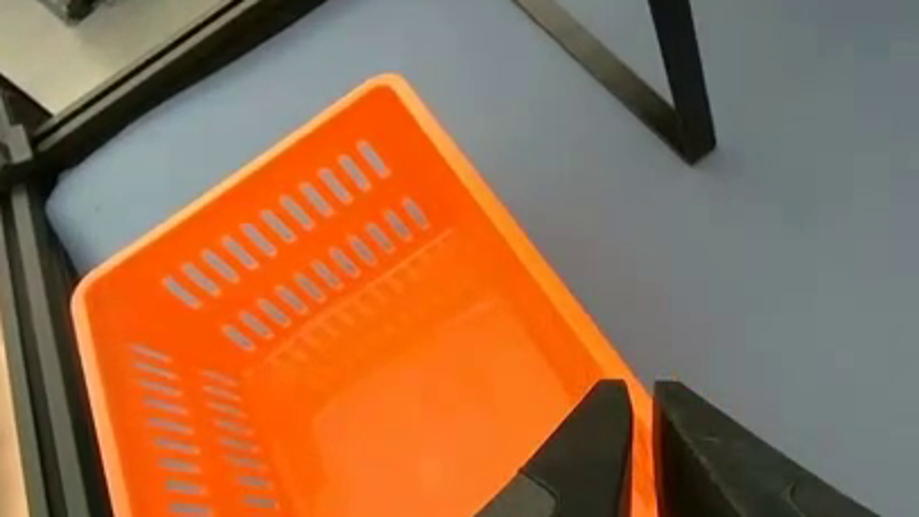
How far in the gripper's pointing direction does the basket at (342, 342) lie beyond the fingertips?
122 mm
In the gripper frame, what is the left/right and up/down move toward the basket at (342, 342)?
Left: 85 mm; down: 41 mm
